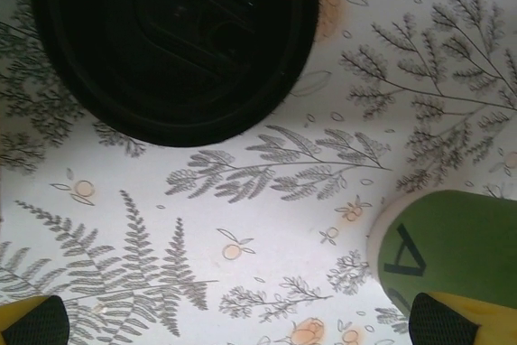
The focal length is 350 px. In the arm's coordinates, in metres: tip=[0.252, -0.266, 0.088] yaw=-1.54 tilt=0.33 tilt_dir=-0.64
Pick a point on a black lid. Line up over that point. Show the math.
Black lid: pixel (180, 54)
Spot straight below the gripper: (203, 225)
Offset right in the image ≈ -0.009 m
Offset up in the image ≈ 0.073 m
Image right, in the arm's axes = (cos(yaw), sin(yaw)) = (cos(-1.54), sin(-1.54)) = (0.031, -1.000)
Image up, in the arm's axes = (-sin(yaw), cos(yaw)) = (1.000, 0.031)
Move = offset right * image right + offset up * image up = -0.009 * (0.031, -1.000) + 0.073 * (1.000, 0.031) = (0.073, 0.011) m
Target = tip + move = (0.252, -0.266) + (0.073, 0.011) = (0.325, -0.255) m
Length of the move = sqrt(0.073^2 + 0.011^2) = 0.074 m
Lined up already (within 0.02 m)? 0.074 >= 0.02, so no
